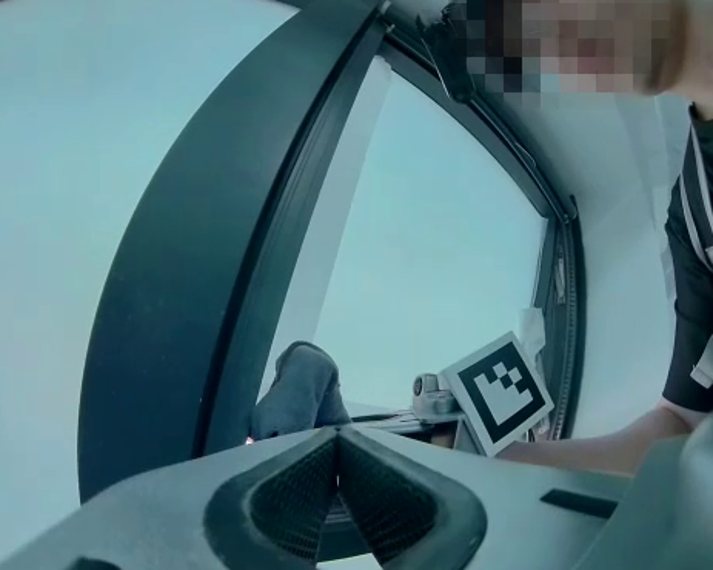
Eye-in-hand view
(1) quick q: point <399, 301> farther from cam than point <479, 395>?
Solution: yep
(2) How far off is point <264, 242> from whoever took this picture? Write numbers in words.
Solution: seventeen centimetres
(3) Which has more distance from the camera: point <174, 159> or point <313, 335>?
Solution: point <313, 335>
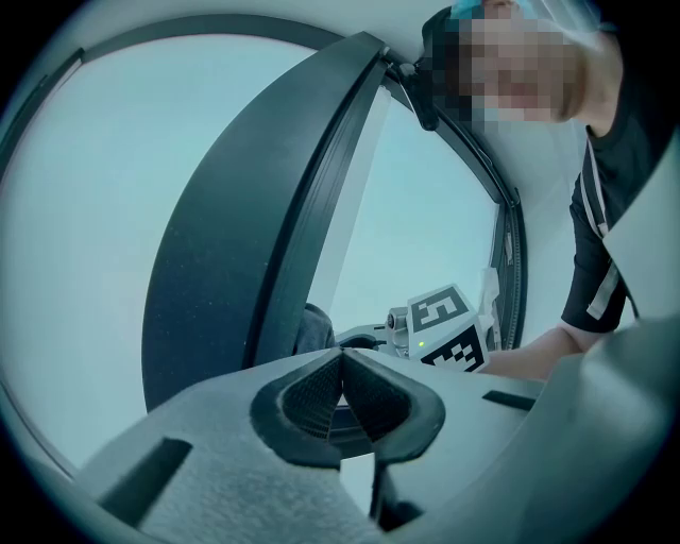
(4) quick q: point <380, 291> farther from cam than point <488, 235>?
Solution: nope
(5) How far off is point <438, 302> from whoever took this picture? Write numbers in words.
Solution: fourteen centimetres
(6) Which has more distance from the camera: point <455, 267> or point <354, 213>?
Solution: point <455, 267>
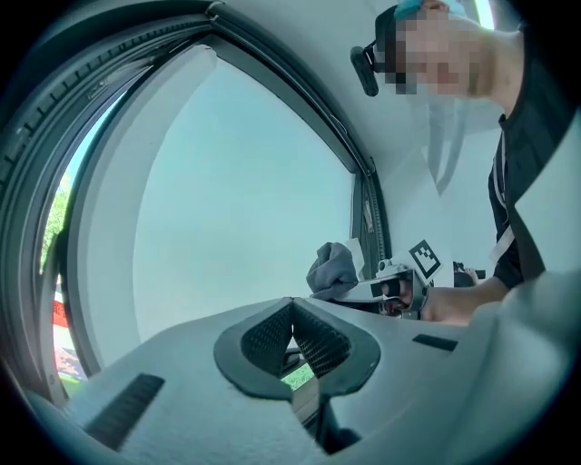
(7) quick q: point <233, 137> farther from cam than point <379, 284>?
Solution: yep
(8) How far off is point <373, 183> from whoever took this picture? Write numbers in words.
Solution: sixty centimetres
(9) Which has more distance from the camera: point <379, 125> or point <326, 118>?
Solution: point <379, 125>
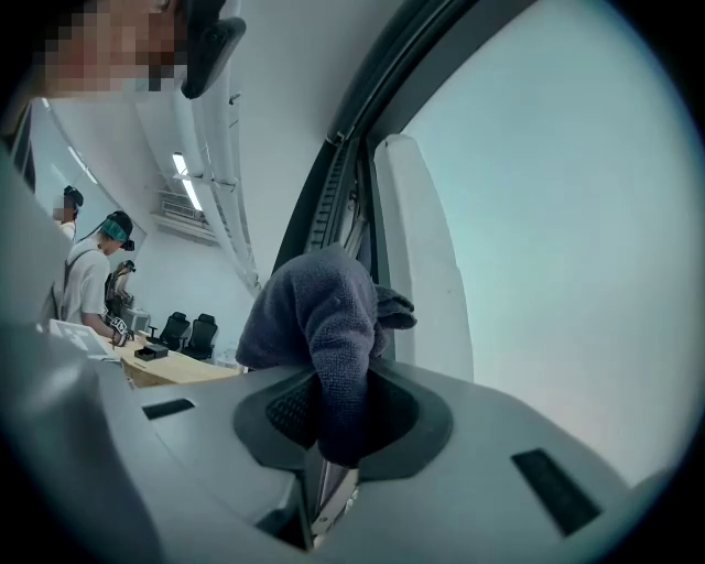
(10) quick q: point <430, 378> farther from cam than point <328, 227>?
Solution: nope
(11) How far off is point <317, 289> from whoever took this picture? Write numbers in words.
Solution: nine centimetres
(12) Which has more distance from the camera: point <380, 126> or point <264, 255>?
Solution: point <264, 255>
